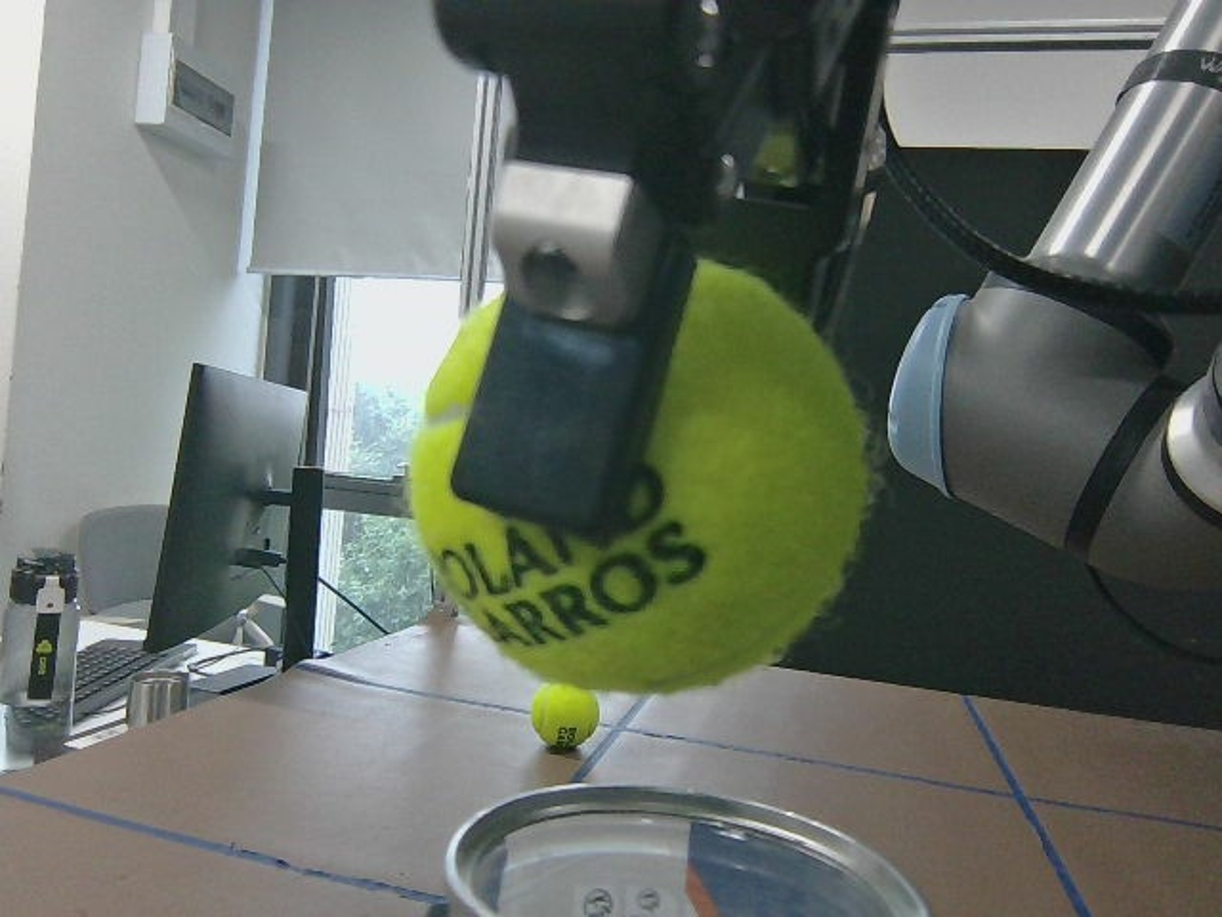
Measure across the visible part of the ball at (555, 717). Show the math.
Actual size ≈ 6.5 cm
Opposite edges: (531, 717), (598, 717)
Size in pixels = 598 - 531 = 67 px
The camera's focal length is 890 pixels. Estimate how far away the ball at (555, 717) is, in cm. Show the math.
Distance from the camera = focal length × actual size / size in pixels = 890 × 6.5 / 67 = 86.3 cm
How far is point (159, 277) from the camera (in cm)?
248.8
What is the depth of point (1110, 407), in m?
0.343
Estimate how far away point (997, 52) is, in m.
1.252
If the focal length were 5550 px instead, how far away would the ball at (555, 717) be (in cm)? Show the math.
Distance from the camera = focal length × actual size / size in pixels = 5550 × 6.5 / 67 = 538.4 cm
